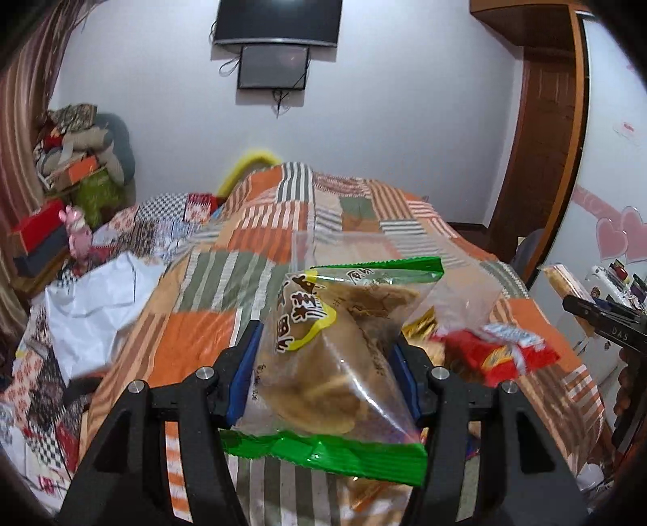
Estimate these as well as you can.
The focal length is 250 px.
<question>From this vantage point, how far off is the spot at (212, 61)? (in centimetres)</question>
<answer>100.5 cm</answer>
<question>Of the spot at (519, 133) and the spot at (280, 468), which one is farther from the camera?</question>
<answer>the spot at (519, 133)</answer>
<question>what's the real distance the spot at (212, 61) to the striped patchwork quilt at (202, 308)
(in centimetres)</question>
<answer>151.8 cm</answer>
<question>Quick one: depth of the striped patchwork quilt at (202, 308)? (in centimetres)</question>
<answer>30.3 cm</answer>
<question>Let me know how far beyond the spot at (282, 230) the spot at (437, 72) sits along the viewing direction. (in centimetres)</question>
<answer>71.0 cm</answer>
<question>What's the range from the camera to the spot at (523, 240)? (in centimetres)</question>
<answer>145.5 cm</answer>
